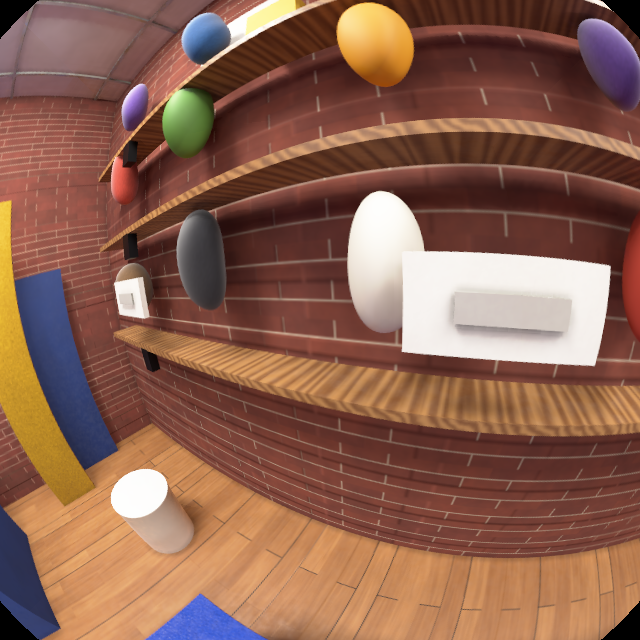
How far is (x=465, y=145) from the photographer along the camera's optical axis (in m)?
0.44

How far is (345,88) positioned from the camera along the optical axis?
675 mm

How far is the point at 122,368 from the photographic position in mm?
2244

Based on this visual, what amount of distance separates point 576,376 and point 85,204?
373.6cm

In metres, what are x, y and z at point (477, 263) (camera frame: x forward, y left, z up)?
(0.391, -0.280, 0.101)

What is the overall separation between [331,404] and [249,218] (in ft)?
2.70

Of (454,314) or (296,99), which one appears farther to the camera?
(296,99)

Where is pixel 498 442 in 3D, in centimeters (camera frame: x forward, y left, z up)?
(75.3, -69.7, -47.8)

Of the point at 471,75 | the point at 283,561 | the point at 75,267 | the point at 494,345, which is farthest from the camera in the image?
the point at 75,267

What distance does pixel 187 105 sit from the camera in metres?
0.71

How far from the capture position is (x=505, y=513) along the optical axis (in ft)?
2.55

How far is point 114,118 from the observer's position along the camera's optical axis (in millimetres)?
1581

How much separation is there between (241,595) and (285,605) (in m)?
0.27

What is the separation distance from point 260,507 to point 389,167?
7.230 ft

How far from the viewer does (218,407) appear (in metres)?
1.54

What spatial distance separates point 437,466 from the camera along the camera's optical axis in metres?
0.91

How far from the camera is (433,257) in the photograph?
427 mm

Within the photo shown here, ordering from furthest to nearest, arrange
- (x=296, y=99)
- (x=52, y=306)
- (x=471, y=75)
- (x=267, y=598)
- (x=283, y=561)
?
(x=52, y=306) → (x=283, y=561) → (x=267, y=598) → (x=296, y=99) → (x=471, y=75)

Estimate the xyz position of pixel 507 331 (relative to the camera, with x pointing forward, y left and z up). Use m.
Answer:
(0.390, -0.349, -0.021)

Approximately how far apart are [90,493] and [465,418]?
297.3 cm

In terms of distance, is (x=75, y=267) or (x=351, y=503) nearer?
(x=351, y=503)

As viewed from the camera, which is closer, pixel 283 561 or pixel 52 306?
pixel 283 561

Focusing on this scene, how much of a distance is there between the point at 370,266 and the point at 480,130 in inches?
15.85
